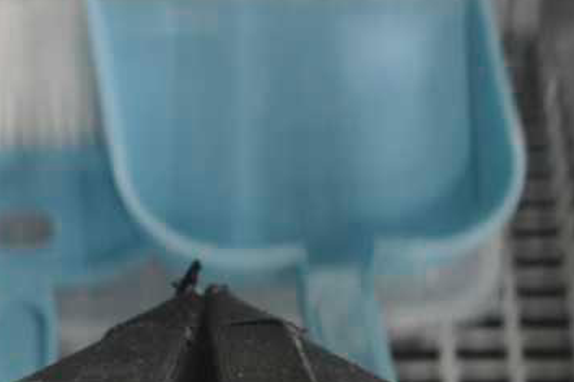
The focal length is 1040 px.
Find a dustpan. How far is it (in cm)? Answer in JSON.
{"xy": [317, 135], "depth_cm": 40.8}
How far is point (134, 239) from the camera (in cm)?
37.9
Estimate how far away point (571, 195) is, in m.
0.482
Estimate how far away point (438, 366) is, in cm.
45.2
